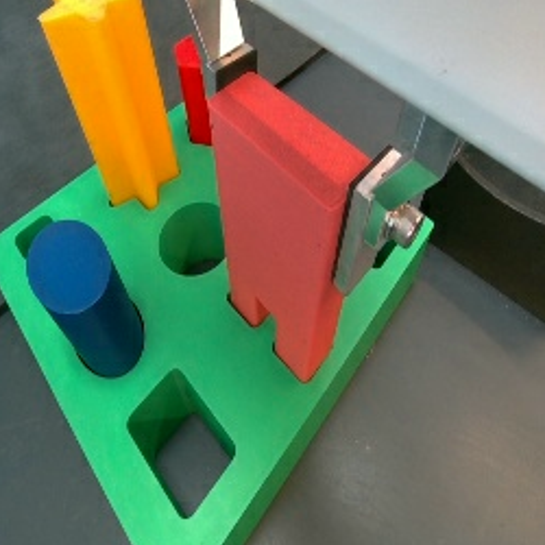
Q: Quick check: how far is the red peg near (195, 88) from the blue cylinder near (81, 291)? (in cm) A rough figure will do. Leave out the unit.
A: 15
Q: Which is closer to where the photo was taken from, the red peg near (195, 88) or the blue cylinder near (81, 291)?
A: blue cylinder
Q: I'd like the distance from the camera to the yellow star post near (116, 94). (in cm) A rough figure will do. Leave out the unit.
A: 20
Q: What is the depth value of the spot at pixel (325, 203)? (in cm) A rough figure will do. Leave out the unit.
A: 11
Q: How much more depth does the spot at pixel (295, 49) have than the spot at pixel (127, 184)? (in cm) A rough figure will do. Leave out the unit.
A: 17
